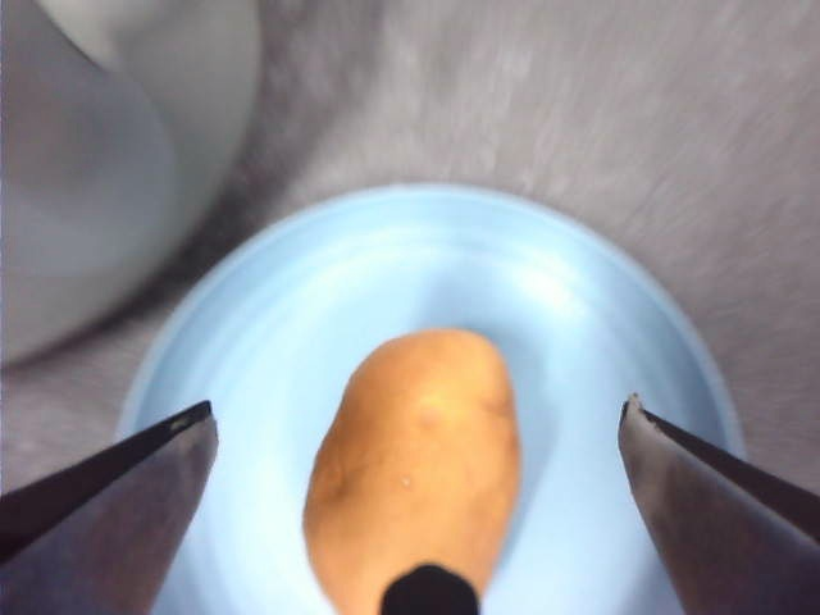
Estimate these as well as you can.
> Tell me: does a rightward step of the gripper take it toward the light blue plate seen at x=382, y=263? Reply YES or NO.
NO
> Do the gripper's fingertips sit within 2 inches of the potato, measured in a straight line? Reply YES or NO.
YES
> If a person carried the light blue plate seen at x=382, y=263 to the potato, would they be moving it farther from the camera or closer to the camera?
closer
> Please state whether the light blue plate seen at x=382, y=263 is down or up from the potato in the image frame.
up
